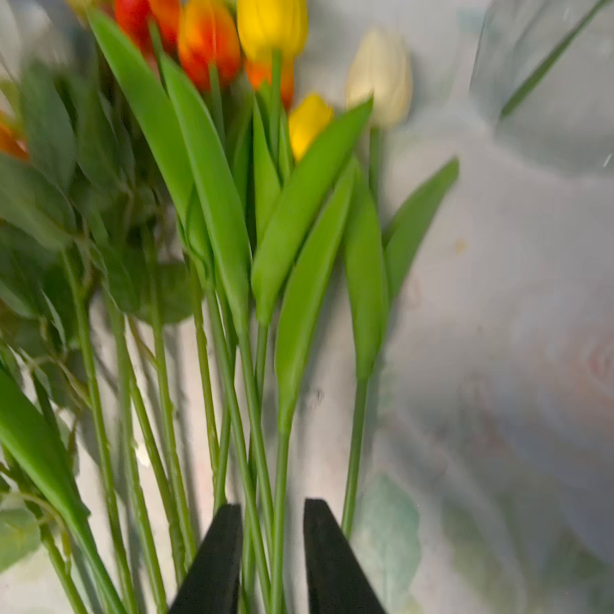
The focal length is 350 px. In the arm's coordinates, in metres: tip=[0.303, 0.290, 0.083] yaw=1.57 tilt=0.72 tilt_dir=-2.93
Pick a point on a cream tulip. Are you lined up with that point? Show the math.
Cream tulip: pixel (380, 75)
Going straight down, the gripper lands at: (294, 468)
Gap right in the picture ≈ 0.050 m
Gap up in the picture ≈ 0.182 m
Picture right, in the arm's axes = (cos(yaw), sin(yaw)) = (cos(1.57), sin(1.57)) = (0.001, 1.000)
Picture up, in the arm's axes = (-sin(yaw), cos(yaw)) = (-1.000, 0.001)
Move = gap right × picture right + gap up × picture up = 0.050 × (0.001, 1.000) + 0.182 × (-1.000, 0.001) = (-0.182, 0.050) m
Target = tip + move = (0.303, 0.290) + (-0.182, 0.050) = (0.121, 0.340) m
Distance to move = √((-0.182)² + 0.050²) = 0.189 m
Lined up (within 0.02 m)? 0.189 ≥ 0.02, so no
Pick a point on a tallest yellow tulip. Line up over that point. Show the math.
Tallest yellow tulip: pixel (284, 37)
Going straight down, the gripper lands at: (294, 468)
Gap right in the picture ≈ 0.003 m
Gap up in the picture ≈ 0.192 m
Picture right, in the arm's axes = (cos(yaw), sin(yaw)) = (cos(1.57), sin(1.57)) = (0.001, 1.000)
Picture up, in the arm's axes = (-sin(yaw), cos(yaw)) = (-1.000, 0.001)
Move = gap right × picture right + gap up × picture up = 0.003 × (0.001, 1.000) + 0.192 × (-1.000, 0.001) = (-0.192, 0.003) m
Target = tip + move = (0.303, 0.290) + (-0.192, 0.003) = (0.111, 0.293) m
Distance to move = √((-0.192)² + 0.003²) = 0.192 m
Already lined up (within 0.02 m)? 0.192 ≥ 0.02, so no
